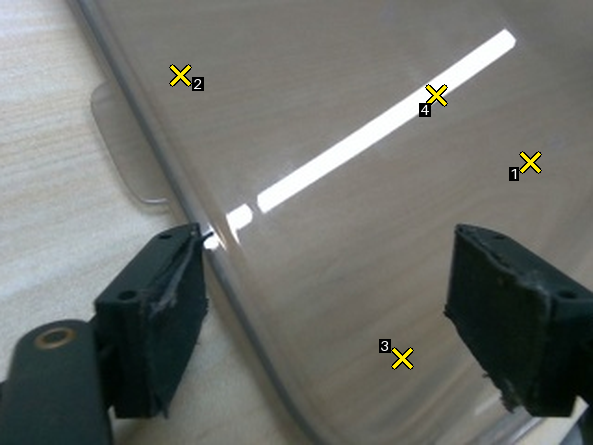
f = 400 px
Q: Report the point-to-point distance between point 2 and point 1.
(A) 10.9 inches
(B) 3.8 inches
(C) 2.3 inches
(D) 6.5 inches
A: D
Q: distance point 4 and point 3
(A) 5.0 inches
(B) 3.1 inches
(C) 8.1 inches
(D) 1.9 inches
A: A
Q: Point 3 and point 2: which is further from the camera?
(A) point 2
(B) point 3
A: A
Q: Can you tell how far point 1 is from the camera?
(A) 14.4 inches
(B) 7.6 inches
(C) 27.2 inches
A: B
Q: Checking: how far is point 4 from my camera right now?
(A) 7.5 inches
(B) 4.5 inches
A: A
